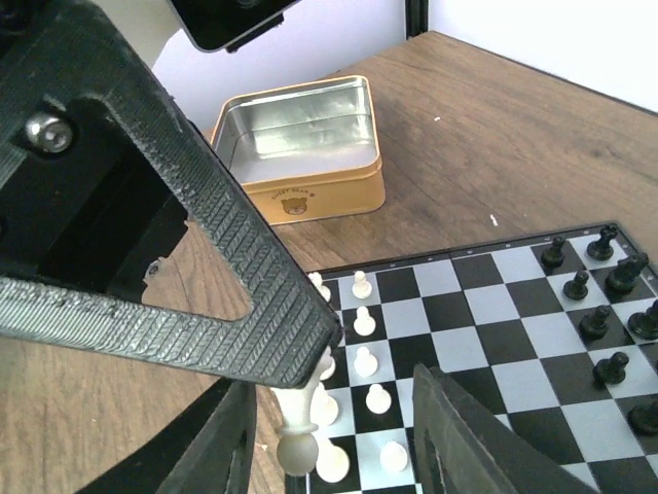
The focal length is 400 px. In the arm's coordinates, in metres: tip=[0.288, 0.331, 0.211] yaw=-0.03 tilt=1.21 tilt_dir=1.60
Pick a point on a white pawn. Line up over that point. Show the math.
White pawn: pixel (362, 288)
Where the gripper would land: (333, 391)
Offset right in the image ≈ -0.002 m
Offset up in the image ≈ 0.158 m
Image right, in the arm's axes = (cos(yaw), sin(yaw)) = (cos(-0.03), sin(-0.03)) = (1.000, -0.030)
Image up, in the arm's axes = (-sin(yaw), cos(yaw)) = (0.030, 1.000)
Move = offset right × image right + offset up × image up = -0.002 × (1.000, -0.030) + 0.158 × (0.030, 1.000) = (0.003, 0.158) m
Goal = tip + move = (0.288, 0.331) + (0.003, 0.158) = (0.291, 0.489) m
Length of the move = √(0.003² + 0.158²) = 0.158 m
Lined up before moving (within 0.02 m)? 0.158 ≥ 0.02, so no
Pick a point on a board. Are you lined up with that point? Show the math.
Board: pixel (478, 311)
Where the gripper would land: (333, 391)
Offset right in the image ≈ 0.083 m
Offset up in the image ≈ 0.132 m
Image right, in the arm's axes = (cos(yaw), sin(yaw)) = (cos(-0.03), sin(-0.03)) = (1.000, -0.030)
Image up, in the arm's axes = (-sin(yaw), cos(yaw)) = (0.030, 1.000)
Move = offset right × image right + offset up × image up = 0.083 × (1.000, -0.030) + 0.132 × (0.030, 1.000) = (0.087, 0.130) m
Goal = tip + move = (0.288, 0.331) + (0.087, 0.130) = (0.375, 0.461) m
Length of the move = √(0.087² + 0.130²) = 0.156 m
Lined up (within 0.02 m)? 0.156 ≥ 0.02, so no
